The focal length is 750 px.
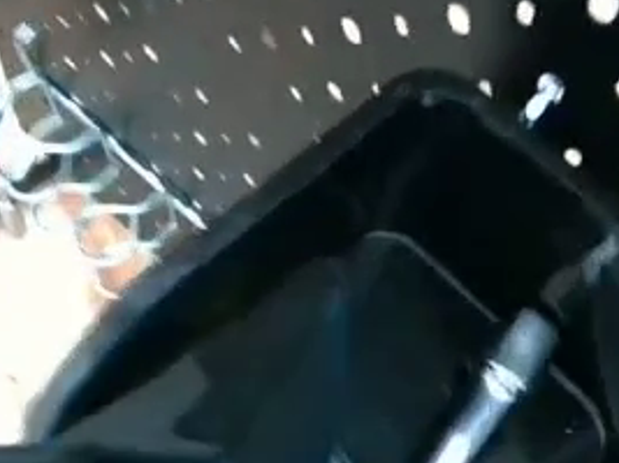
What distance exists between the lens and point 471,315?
0.596ft

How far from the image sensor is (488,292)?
180 millimetres

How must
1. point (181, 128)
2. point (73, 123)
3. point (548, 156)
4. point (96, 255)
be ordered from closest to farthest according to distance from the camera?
point (548, 156)
point (181, 128)
point (73, 123)
point (96, 255)

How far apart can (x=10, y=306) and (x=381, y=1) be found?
314 millimetres

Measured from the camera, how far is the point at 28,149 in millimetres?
357

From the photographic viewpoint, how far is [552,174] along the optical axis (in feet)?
0.477

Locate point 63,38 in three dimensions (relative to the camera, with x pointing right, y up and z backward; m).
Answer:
(-0.094, 0.076, -0.301)

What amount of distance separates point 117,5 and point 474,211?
0.152 meters

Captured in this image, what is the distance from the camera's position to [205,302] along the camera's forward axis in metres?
0.128

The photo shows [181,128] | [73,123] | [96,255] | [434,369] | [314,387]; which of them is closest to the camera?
[314,387]

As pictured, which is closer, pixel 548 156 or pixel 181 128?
pixel 548 156

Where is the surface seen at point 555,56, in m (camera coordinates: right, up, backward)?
(0.050, 0.035, -0.145)

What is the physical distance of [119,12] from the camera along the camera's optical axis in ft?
0.849

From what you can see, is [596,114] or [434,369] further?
[434,369]

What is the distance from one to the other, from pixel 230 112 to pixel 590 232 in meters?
0.139

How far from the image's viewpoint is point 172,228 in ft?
1.119

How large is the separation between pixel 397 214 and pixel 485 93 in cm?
4.1

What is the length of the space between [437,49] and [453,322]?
6.5 cm

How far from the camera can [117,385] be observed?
0.391 feet

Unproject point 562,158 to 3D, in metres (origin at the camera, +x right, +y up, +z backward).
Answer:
(0.051, 0.015, -0.146)

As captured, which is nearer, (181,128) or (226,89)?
(226,89)

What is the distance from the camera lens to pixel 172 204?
32.9cm

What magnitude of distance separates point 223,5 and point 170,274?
117 mm
